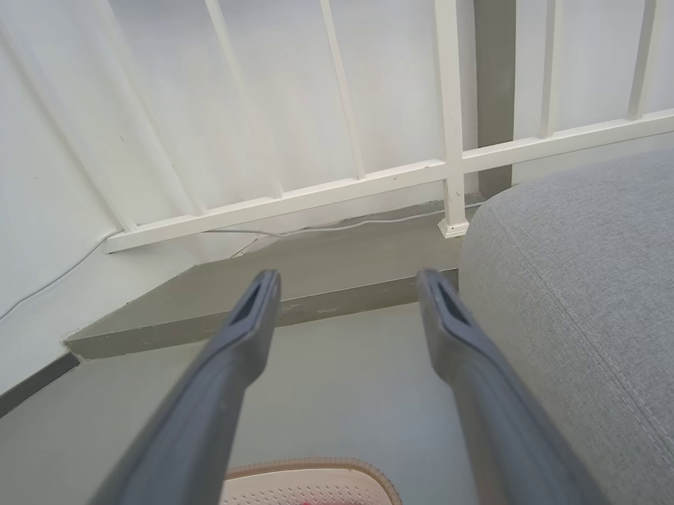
<question>Is the spot at (358,451) less than 16 in from the camera?</question>
<answer>no</answer>
<question>Of the spot at (392,352) and the spot at (118,284), which has the smaller depth? Reply in plain English.</question>
<answer>In the comparison between the spot at (392,352) and the spot at (118,284), the closer to the camera is the spot at (392,352).</answer>
<question>Using depth, how far is the spot at (291,168) from the spot at (358,451)? Reply in plain English.</question>
<answer>The direct distance between the spot at (291,168) and the spot at (358,451) works out to 27.1 in.</answer>
<question>What distance separates the spot at (327,83) from the spot at (215,113)? Reply in plain English.</question>
<answer>Measured point to point, the spot at (327,83) and the spot at (215,113) are 11.9 in apart.</answer>
